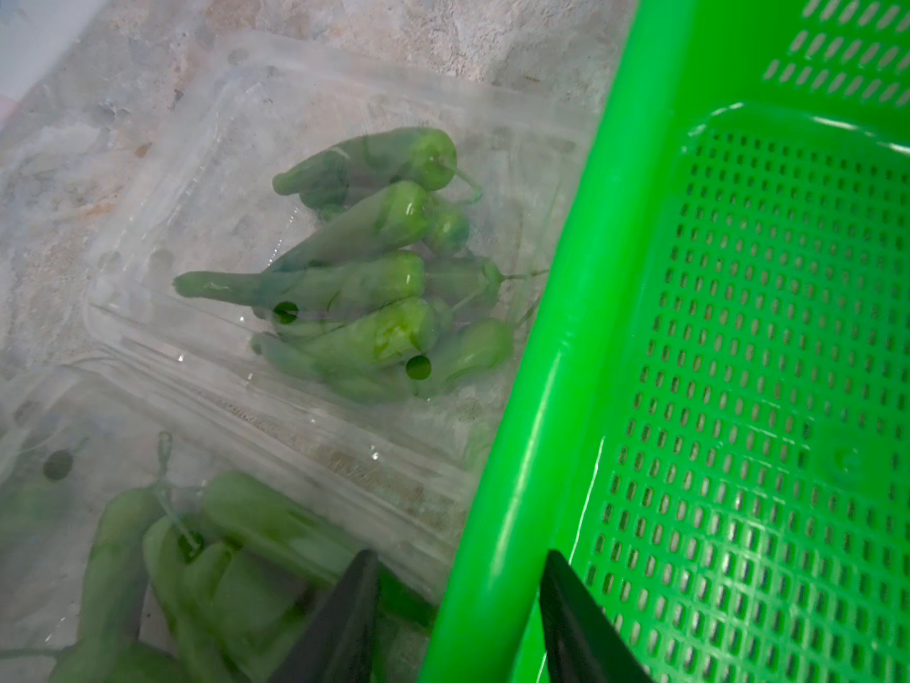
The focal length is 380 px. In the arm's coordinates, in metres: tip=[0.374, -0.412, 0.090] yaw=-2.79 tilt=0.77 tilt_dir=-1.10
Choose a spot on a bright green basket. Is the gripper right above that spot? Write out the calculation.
Bright green basket: pixel (518, 473)
Spot straight below the gripper: (460, 564)
Gap right in the image ≈ 0.015 m
Gap up in the image ≈ 0.020 m
Image right, in the arm's axes = (cos(yaw), sin(yaw)) = (cos(-2.79), sin(-2.79)) = (-0.939, -0.344)
Image up, in the arm's axes = (-sin(yaw), cos(yaw)) = (0.344, -0.939)
Move = gap right × image right + gap up × image up = 0.015 × (-0.939, -0.344) + 0.020 × (0.344, -0.939) = (-0.007, -0.024) m
Goal = tip + move = (0.374, -0.412) + (-0.007, -0.024) = (0.367, -0.436) m
Length of the move = √((-0.007)² + (-0.024)²) = 0.025 m
Lined up (within 0.02 m)? 0.025 ≥ 0.02, so no
